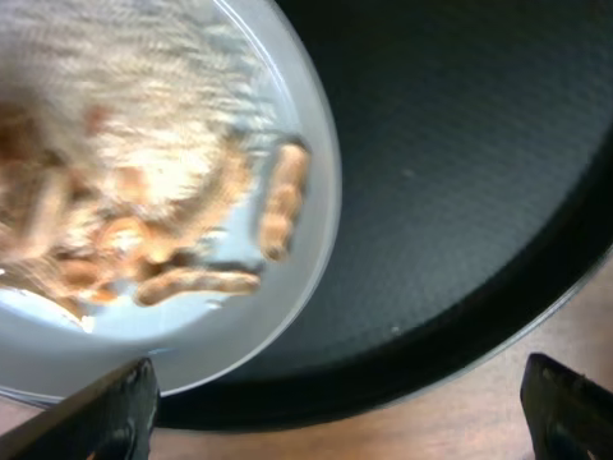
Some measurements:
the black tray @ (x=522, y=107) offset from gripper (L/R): 7.4 cm to the right.
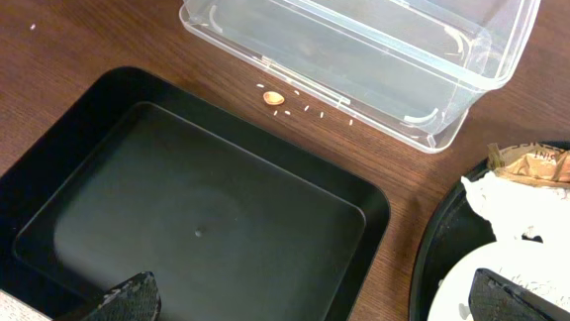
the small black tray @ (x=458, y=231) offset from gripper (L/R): 12.8 cm to the right.
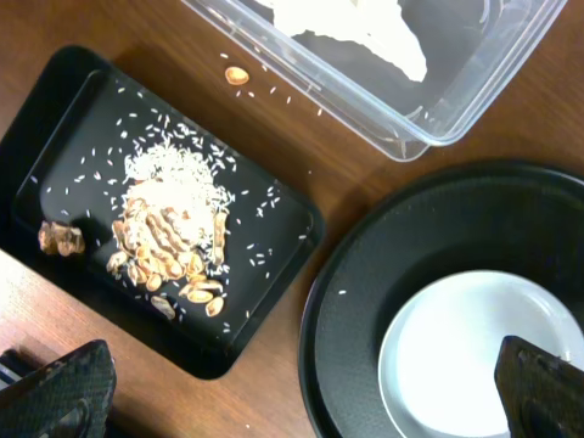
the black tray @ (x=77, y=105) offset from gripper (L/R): 21.7 cm to the left.
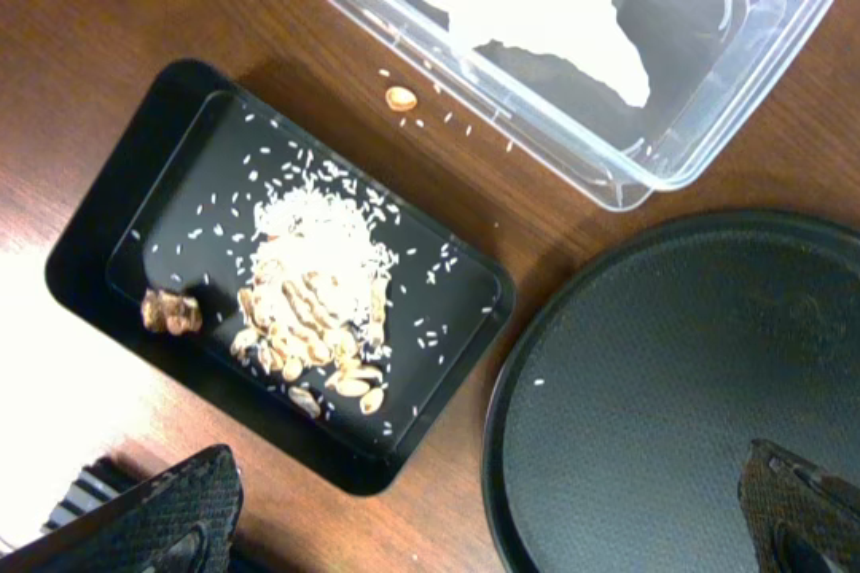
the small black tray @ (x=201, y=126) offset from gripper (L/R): 20.9 cm to the left.
